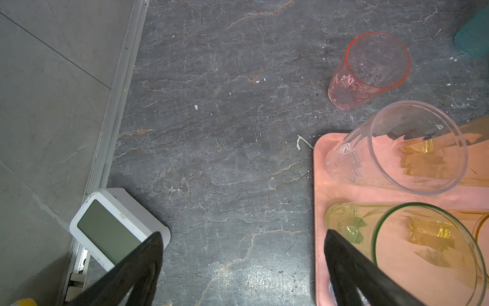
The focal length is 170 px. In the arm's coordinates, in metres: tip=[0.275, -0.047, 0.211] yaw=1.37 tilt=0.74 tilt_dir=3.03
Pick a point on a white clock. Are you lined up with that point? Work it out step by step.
White clock: pixel (116, 227)
Spot straight below the gripper: (251, 211)
Offset right in the picture ~ -0.198 m
Offset up in the picture ~ -0.018 m
Picture right, in the arm's axes = (cos(yaw), sin(yaw)) = (cos(1.37), sin(1.37)) = (0.199, 0.980)
Picture up, in the arm's axes = (-sin(yaw), cos(yaw)) = (-0.980, 0.199)
Move = offset right * picture right + offset up * picture up = -0.198 * (0.199, 0.980) + (-0.018) * (-0.980, 0.199) = (-0.022, -0.198) m
Target = tip + move = (0.275, -0.047) + (-0.022, -0.198) = (0.253, -0.245) m
Distance to move = sqrt((-0.022)**2 + (-0.198)**2) = 0.199 m
Lined up (within 0.02 m)? 0.199 >= 0.02, so no
